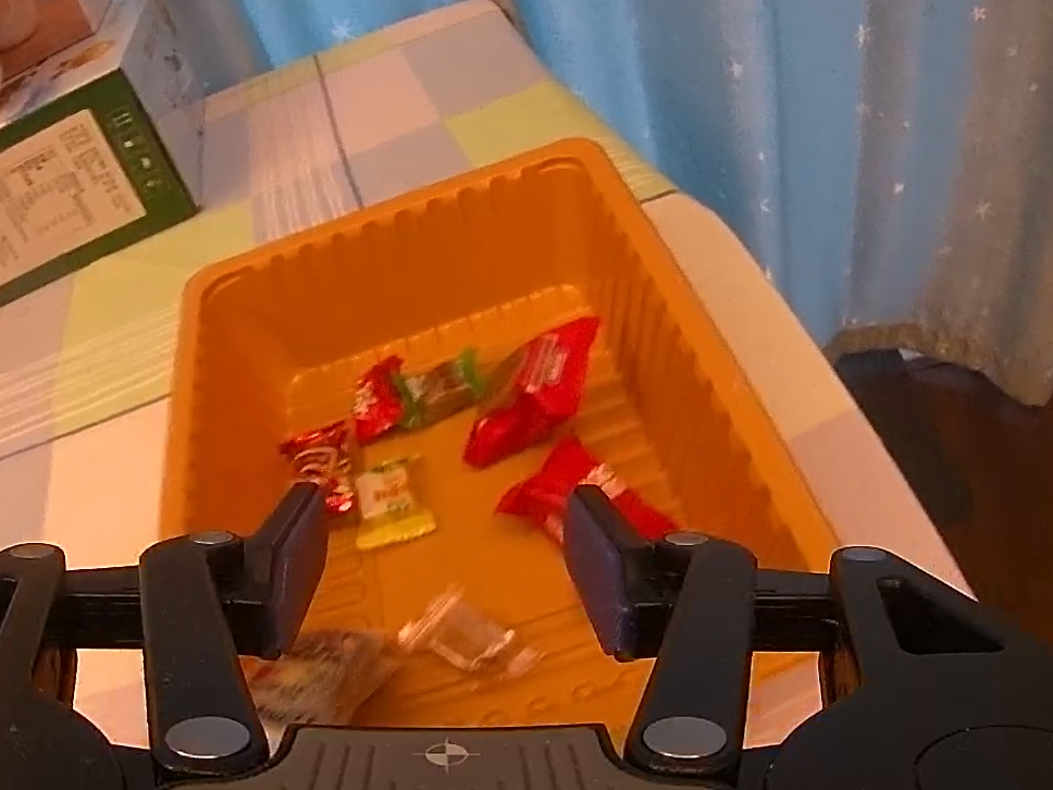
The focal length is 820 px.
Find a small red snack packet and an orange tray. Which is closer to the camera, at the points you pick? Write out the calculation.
Small red snack packet: at (541, 382), depth ~ 31.8 cm
Orange tray: at (486, 259), depth ~ 40.8 cm
Compare the depths: 31.8 < 40.8
Closer: small red snack packet
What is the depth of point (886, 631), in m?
0.067
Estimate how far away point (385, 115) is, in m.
0.614
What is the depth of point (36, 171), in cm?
53.1
